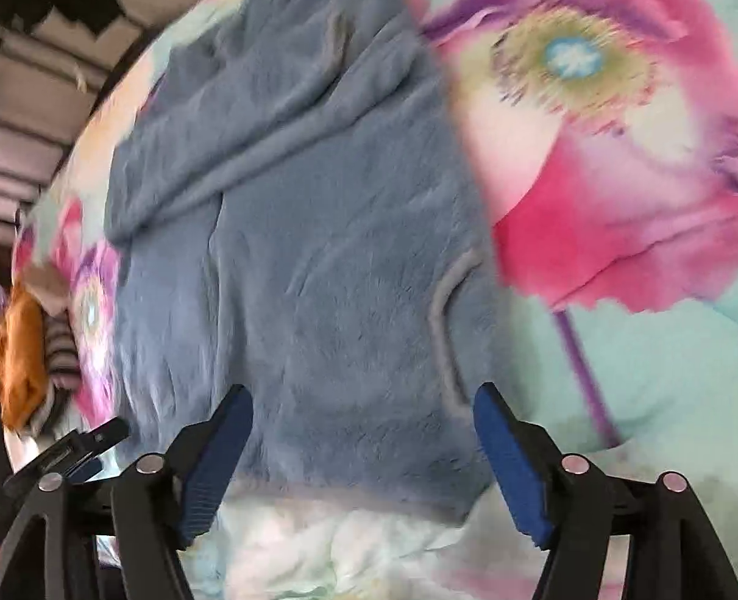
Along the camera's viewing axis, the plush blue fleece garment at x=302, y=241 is 0.210 m out.
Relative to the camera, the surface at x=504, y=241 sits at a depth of 0.165 m.
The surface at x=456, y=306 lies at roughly 0.155 m from the camera.
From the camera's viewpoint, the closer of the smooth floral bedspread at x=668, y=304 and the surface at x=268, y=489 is the smooth floral bedspread at x=668, y=304.
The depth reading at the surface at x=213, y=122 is 0.262 m.
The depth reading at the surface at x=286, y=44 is 0.244 m.
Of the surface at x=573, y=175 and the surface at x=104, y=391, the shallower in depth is the surface at x=573, y=175.
